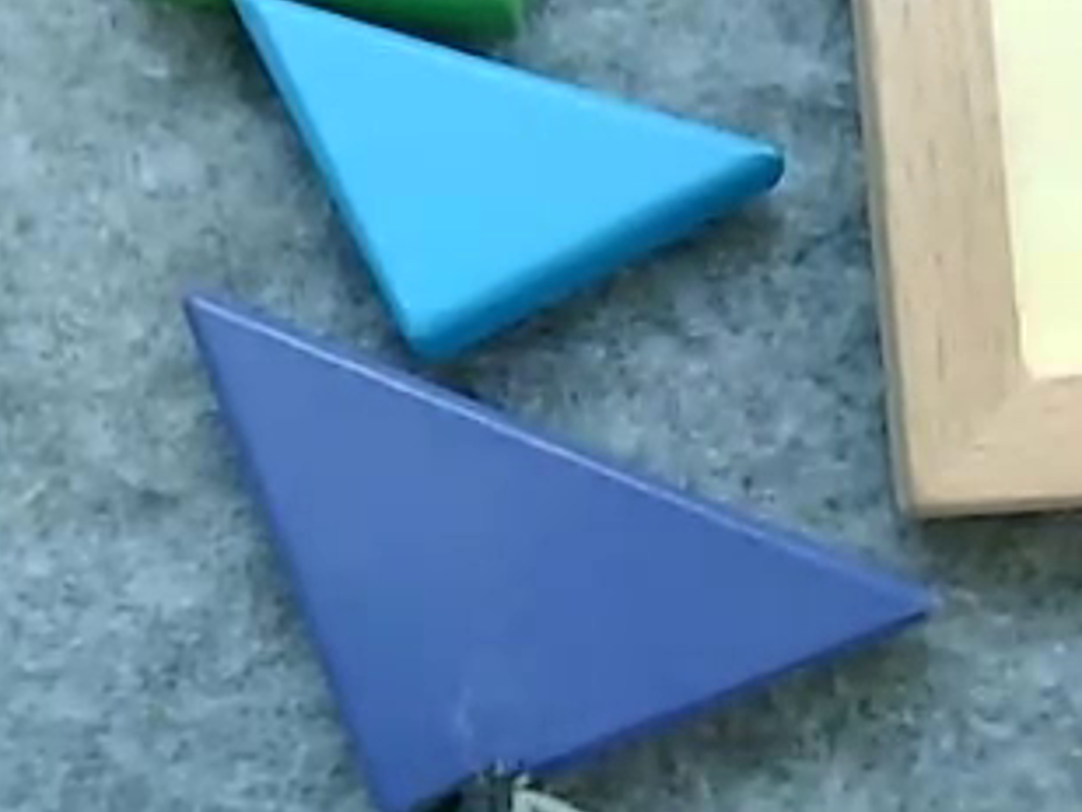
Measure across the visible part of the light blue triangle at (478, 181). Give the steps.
Real size: about 2.5 cm
Opposite edges: (426, 358), (513, 67)
Size in the image = sqrt((513 - 426)^2 + (358 - 67)^2) = 304 px
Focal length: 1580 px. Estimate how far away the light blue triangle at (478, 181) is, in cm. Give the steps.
Depth = focal length * real size / size in the image = 1580 * 2.5 / 304 = 13.0 cm
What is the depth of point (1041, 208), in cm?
13.0
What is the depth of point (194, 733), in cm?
13.4
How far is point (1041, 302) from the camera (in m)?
0.129
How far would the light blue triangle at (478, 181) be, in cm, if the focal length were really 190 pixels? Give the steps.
Depth = focal length * real size / size in the image = 190 * 2.5 / 304 = 1.6 cm
